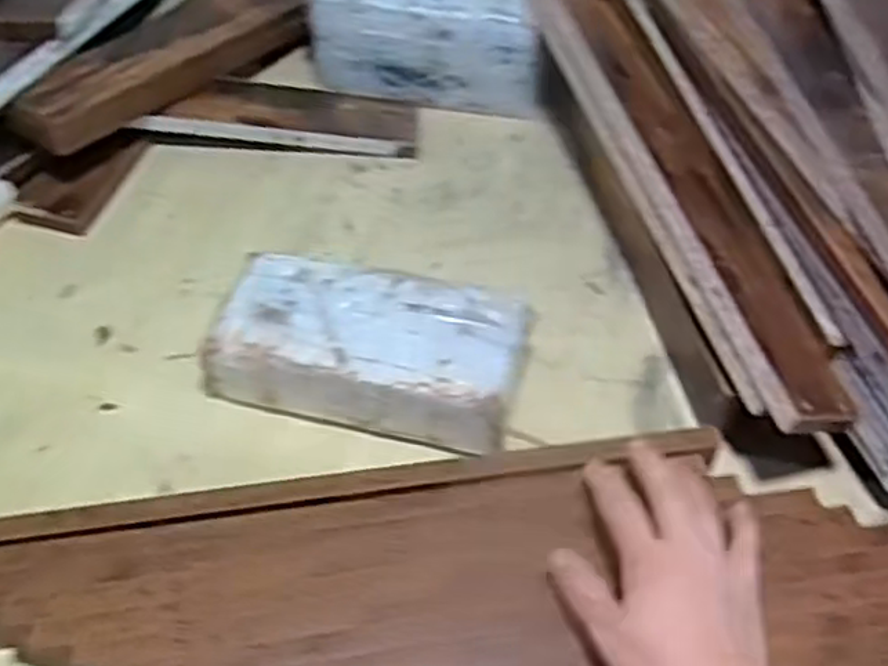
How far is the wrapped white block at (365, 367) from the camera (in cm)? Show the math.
Edge pixels: (218, 315), (519, 382)
Physical span ≈ 21.3 cm
Span in the image = √((519 − 218)² + (382 − 315)²) = 308 px
Focal length ≈ 900 px
Depth = focal length × physical span / span in the image = 900 × 21.3 / 308 = 62.2 cm
